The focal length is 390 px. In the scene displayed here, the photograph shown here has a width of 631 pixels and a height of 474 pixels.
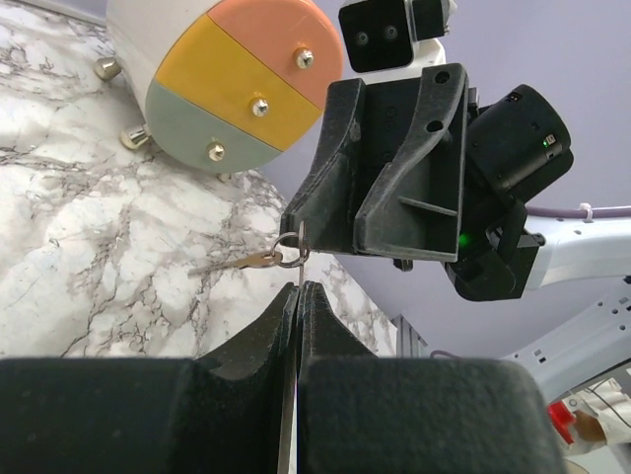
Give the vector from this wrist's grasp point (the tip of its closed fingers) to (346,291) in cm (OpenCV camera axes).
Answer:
(5.6, 6.9, 54.0)

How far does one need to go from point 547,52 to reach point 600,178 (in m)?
0.22

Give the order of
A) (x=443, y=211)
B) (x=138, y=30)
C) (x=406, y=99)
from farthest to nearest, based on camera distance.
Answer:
(x=138, y=30) → (x=406, y=99) → (x=443, y=211)

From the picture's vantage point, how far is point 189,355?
1.076ft

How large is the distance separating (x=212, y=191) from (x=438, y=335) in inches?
21.82

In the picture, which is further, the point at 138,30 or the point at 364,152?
the point at 138,30

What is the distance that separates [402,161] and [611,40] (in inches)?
23.78

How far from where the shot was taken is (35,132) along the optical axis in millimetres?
345

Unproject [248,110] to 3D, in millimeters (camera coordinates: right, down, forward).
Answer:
(-83, -155, 454)

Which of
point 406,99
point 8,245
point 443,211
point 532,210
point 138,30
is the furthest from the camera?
point 138,30

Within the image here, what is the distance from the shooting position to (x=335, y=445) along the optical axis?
0.101 ft

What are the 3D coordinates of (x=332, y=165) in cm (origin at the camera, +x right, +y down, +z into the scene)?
(0.6, -3.6, 18.1)

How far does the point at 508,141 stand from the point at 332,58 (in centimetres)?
27.5

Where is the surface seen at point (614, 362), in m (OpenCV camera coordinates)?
(0.321, 0.131, 0.414)

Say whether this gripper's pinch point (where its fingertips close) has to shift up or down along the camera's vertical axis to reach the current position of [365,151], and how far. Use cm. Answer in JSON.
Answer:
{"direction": "up", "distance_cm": 7.0}

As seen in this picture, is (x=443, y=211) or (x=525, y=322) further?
(x=525, y=322)

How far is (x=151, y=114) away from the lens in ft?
1.32

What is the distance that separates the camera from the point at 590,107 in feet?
1.93

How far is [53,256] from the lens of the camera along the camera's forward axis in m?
0.28

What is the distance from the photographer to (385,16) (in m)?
0.22

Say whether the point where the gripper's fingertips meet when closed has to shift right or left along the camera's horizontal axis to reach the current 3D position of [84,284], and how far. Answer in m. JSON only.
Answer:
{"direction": "left", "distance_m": 0.171}

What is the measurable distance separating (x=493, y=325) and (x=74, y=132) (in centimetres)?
77.3

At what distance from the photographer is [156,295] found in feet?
1.12

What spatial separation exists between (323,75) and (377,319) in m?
0.44

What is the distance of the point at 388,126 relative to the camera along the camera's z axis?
217 millimetres

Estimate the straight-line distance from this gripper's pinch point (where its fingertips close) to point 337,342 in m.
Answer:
0.06

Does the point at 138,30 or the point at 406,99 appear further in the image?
the point at 138,30
